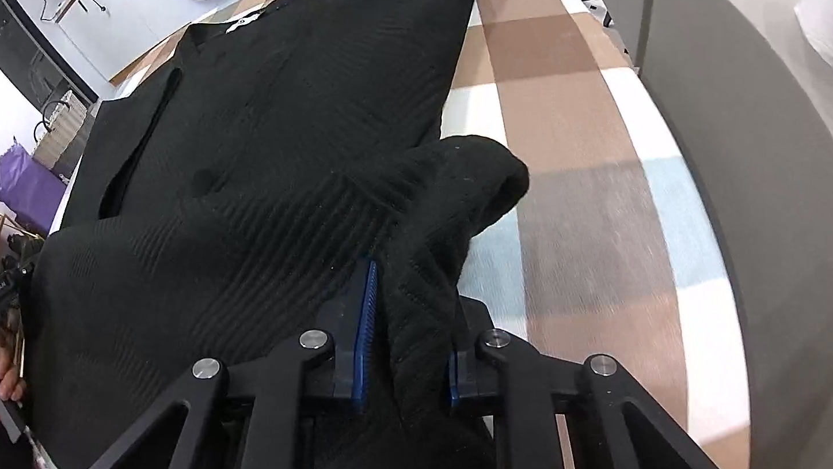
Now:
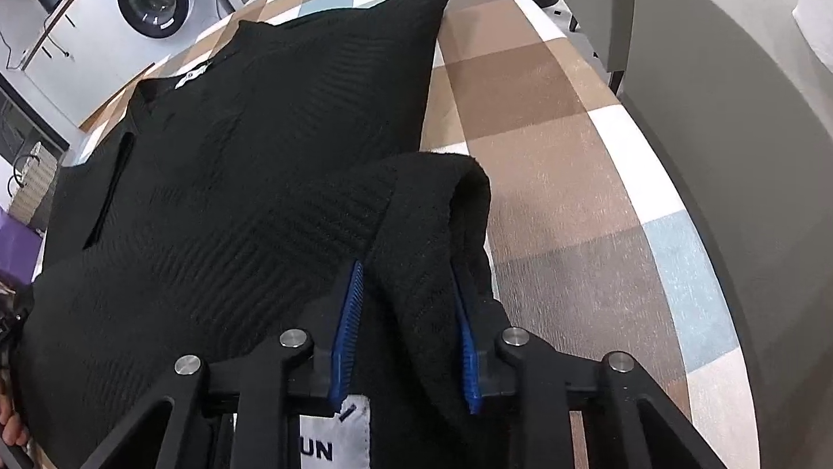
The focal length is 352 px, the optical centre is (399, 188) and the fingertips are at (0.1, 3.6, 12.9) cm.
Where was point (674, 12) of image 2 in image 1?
out of view
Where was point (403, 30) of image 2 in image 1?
out of view
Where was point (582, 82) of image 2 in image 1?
[599, 47]
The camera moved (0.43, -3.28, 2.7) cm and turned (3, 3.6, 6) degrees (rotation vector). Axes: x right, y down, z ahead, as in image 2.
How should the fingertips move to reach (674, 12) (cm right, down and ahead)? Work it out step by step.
Match in image 1: out of view, so can't triangulate
Depth by eye ~ 14.0 cm
Right of the camera ~ 16.2 cm
Down from the camera ~ -10.3 cm
From the fingertips = (right, down, depth) - fingertips = (16.2, -10.3, 14.0) - (0.1, 3.6, 12.9) = (16.1, -13.9, 1.1) cm
If I closed now, would that point be between the fingertips? no
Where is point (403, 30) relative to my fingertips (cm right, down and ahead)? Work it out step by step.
Match in image 1: out of view, so can't triangulate
Depth by eye ~ 22.1 cm
Right of the camera ~ 0.3 cm
Down from the camera ~ -10.6 cm
From the fingertips = (right, down, depth) - fingertips = (0.3, -10.6, 22.1) - (0.1, 3.6, 12.9) = (0.2, -14.2, 9.2) cm
If I closed now, would that point be between the fingertips? no
